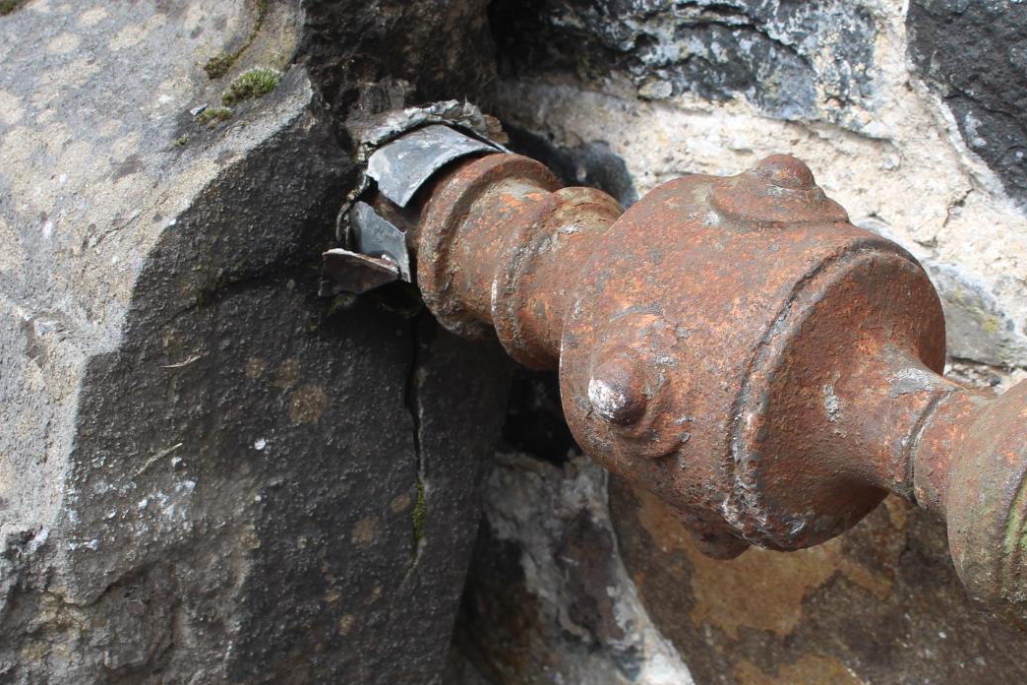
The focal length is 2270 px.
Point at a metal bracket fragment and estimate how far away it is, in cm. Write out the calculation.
Position in the image: (395, 192)
Edges: (325, 294), (458, 101)
Span in pixels = √((458 - 325)² + (294 - 101)²) = 234 px
True span ≈ 11.3 cm
Distance from the camera = focal length · true span / span in pixels = 2270 · 11.3 / 234 = 109.6 cm
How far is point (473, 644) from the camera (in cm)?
145.5
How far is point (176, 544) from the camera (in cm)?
110.5
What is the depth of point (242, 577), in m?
1.135
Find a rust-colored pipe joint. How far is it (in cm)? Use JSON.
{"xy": [815, 385], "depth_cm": 91.3}
